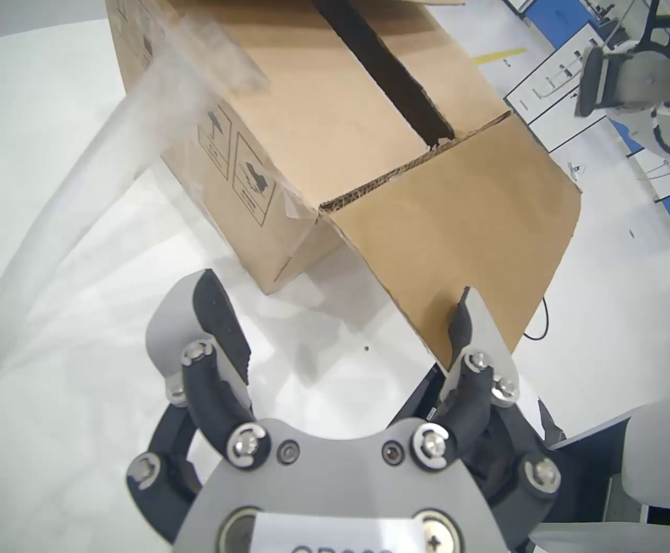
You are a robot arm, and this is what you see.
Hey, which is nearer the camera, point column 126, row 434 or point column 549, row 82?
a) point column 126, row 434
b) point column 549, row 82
a) point column 126, row 434
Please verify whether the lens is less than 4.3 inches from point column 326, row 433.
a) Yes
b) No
b) No
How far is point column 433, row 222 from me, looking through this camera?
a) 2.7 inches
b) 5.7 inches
b) 5.7 inches
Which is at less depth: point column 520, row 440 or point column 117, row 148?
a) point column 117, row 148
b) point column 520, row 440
b) point column 520, row 440
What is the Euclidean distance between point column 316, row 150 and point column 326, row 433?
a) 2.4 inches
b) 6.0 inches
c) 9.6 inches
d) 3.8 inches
c) 9.6 inches
